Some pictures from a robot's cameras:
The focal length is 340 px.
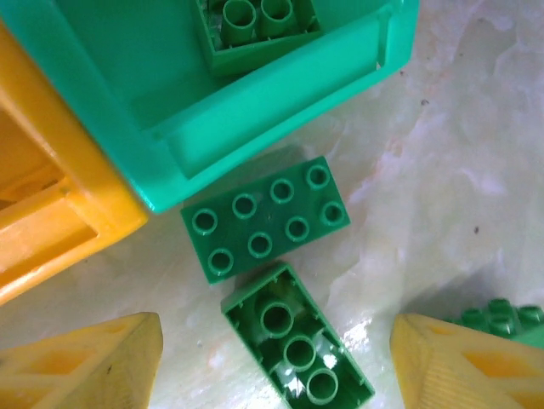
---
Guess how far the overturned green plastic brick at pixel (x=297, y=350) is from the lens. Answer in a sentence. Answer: It's 134 mm away.
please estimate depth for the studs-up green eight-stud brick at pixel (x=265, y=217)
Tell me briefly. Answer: Maybe 131 mm.
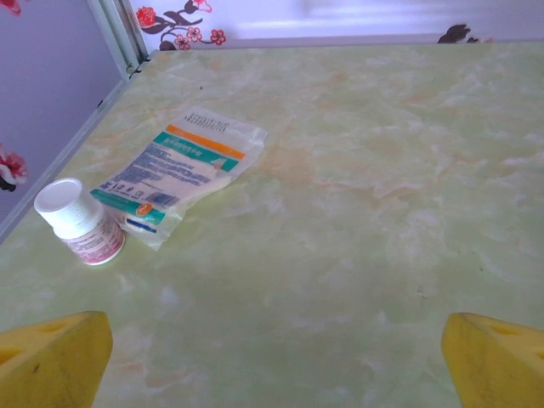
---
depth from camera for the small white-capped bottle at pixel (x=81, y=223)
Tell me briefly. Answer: Around 179 mm.
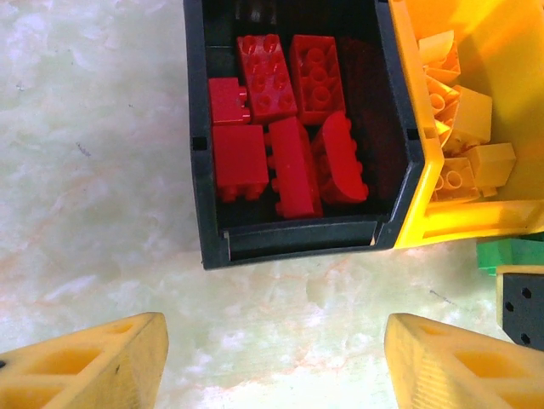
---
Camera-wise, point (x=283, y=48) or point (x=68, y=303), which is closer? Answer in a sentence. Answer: Point (x=68, y=303) is closest.
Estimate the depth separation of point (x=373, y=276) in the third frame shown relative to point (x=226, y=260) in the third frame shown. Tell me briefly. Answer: Roughly 54 mm farther from the camera.
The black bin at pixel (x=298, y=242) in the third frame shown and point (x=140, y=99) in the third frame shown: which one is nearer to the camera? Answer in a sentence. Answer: It's the black bin at pixel (x=298, y=242) in the third frame shown.
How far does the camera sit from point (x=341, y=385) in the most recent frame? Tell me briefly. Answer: Somewhere near 218 mm.
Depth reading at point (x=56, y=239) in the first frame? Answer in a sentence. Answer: I'd say 102 mm.
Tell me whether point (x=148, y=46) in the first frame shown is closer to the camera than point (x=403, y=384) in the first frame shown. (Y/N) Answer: N
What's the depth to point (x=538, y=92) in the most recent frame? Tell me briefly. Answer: Maybe 225 mm.
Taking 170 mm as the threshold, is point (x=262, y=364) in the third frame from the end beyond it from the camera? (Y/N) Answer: N
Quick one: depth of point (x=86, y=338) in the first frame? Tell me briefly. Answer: Estimated at 74 mm.
